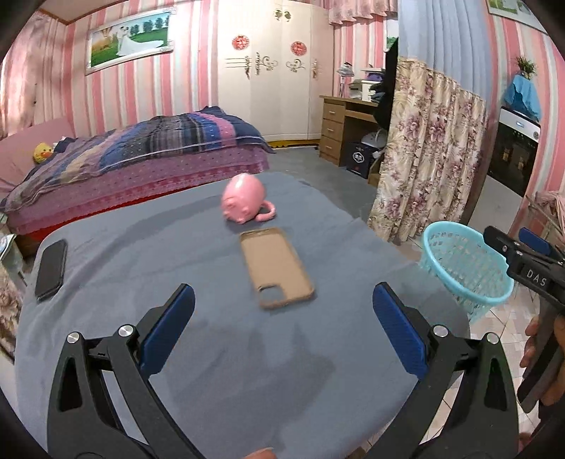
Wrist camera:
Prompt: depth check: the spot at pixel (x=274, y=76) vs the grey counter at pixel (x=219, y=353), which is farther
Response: spot at pixel (x=274, y=76)

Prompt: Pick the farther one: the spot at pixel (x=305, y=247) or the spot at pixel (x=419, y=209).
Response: spot at pixel (x=419, y=209)

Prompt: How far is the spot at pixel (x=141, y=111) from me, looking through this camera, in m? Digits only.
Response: 2.221

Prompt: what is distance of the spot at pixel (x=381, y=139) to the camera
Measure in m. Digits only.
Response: 1.811

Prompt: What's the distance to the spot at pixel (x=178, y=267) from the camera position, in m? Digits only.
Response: 0.299

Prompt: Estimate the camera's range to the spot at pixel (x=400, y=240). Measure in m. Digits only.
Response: 1.095

